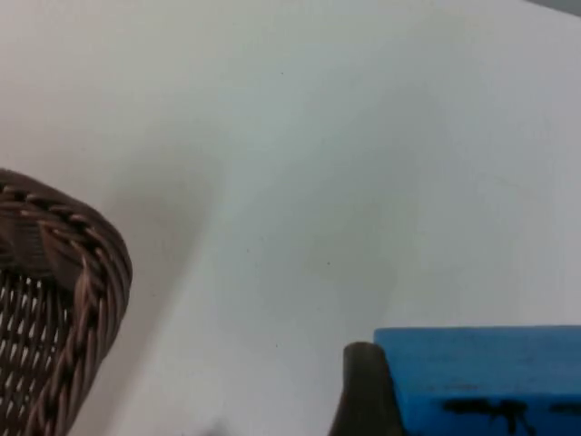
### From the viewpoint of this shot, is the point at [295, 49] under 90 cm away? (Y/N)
Y

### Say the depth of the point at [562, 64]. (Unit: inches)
16

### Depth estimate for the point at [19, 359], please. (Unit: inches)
14

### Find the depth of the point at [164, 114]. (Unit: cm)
41

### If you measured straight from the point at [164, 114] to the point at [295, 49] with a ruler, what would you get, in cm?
11

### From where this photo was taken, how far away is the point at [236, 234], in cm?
38

